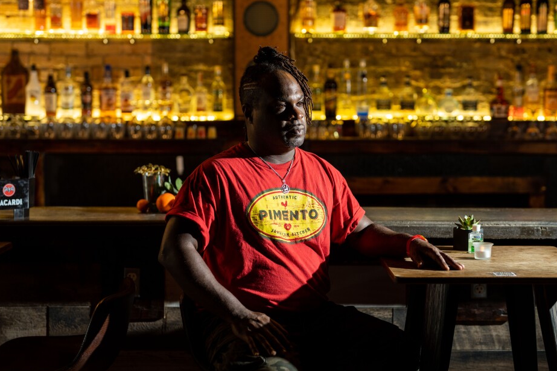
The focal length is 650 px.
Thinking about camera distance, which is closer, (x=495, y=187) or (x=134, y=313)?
(x=134, y=313)

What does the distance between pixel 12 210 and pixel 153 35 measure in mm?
2441

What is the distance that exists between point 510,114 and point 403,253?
3188mm

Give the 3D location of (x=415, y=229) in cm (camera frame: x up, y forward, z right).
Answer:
(-15, 215, 46)

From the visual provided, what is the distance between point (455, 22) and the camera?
4.68 meters

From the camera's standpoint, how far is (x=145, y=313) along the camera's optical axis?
7.91 ft

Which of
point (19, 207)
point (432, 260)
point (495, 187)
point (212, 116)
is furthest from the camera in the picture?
point (212, 116)

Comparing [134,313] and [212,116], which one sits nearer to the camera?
[134,313]

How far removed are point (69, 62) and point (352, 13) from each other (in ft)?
6.89

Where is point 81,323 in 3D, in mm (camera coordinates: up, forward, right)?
(-506, 2413, -724)

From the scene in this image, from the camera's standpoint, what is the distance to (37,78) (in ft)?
15.6

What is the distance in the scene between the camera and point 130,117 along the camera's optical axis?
4.65 m

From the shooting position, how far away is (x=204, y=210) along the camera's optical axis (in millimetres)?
1674

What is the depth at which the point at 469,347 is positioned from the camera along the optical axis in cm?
243

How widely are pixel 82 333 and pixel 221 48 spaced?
284cm

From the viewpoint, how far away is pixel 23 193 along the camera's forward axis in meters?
2.28

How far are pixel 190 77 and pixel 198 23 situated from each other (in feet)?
1.33

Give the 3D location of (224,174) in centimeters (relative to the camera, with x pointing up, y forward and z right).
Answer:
(3, 174, -15)

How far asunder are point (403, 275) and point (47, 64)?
393 cm

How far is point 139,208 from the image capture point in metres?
2.44

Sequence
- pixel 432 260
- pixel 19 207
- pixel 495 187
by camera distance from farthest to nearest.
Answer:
pixel 495 187
pixel 19 207
pixel 432 260

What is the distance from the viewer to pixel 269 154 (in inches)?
72.6
